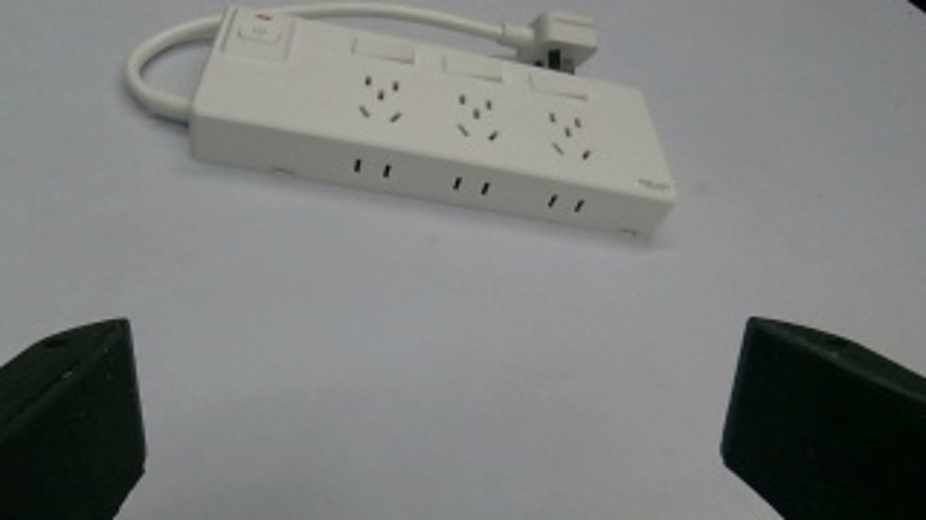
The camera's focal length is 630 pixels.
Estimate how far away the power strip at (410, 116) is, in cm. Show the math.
Actual span ~ 20.9 cm
Edges: (200, 79), (663, 161)
Apparent span = sqrt((663 - 200)**2 + (161 - 79)**2) = 470 px
Distance from the camera = focal length * actual span / apparent span = 630 * 20.9 / 470 = 28.0 cm
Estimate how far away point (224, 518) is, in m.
0.18
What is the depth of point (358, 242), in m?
0.26
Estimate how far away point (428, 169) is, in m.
0.27
